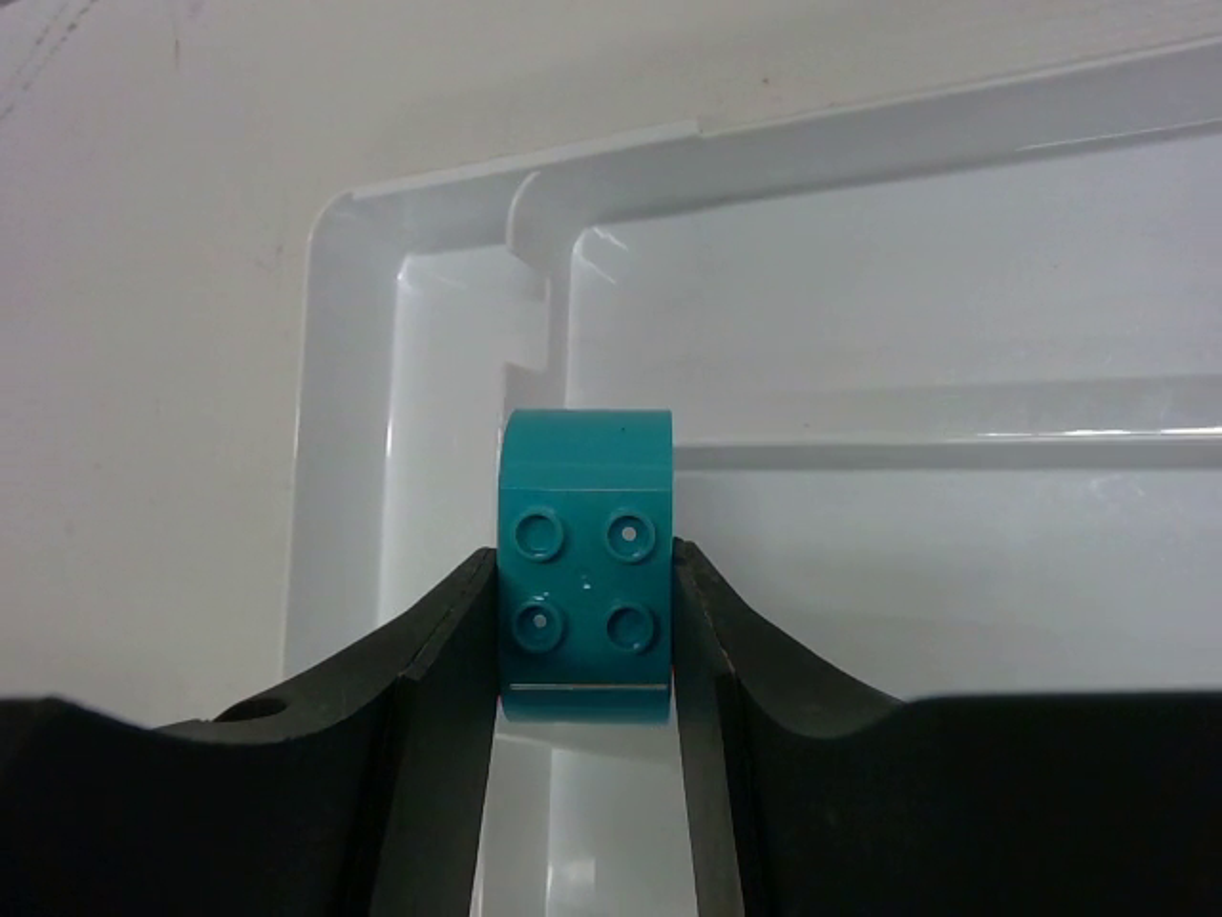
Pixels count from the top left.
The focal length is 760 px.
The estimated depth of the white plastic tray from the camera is 19.7 cm.
